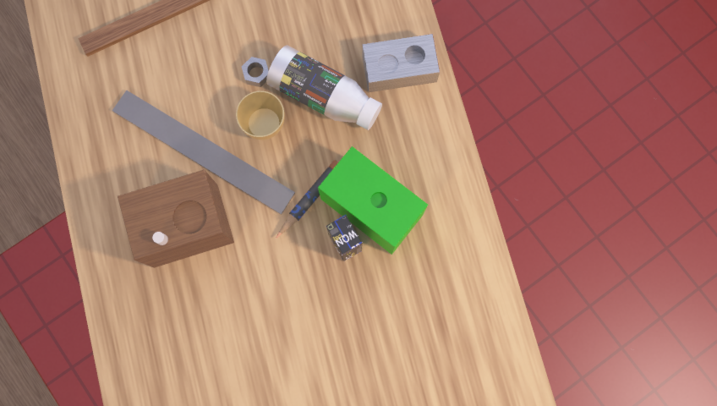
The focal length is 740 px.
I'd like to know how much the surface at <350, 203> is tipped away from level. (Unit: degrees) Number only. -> 0
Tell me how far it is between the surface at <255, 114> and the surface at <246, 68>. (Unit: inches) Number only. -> 1.9
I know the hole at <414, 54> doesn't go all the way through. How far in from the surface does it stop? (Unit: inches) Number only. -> 0.6
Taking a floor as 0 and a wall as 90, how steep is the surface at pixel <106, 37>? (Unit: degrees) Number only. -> 1
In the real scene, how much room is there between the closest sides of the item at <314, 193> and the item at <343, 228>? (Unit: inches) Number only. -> 1.3
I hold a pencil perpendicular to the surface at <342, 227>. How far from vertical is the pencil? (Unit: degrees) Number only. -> 0
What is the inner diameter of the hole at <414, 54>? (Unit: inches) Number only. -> 0.8
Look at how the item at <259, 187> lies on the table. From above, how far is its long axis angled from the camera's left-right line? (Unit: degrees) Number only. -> 32
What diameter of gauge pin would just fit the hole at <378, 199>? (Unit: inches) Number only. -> 0.6
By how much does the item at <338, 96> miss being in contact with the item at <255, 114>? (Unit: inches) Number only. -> 0.4
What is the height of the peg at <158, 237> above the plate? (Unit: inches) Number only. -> 0.6
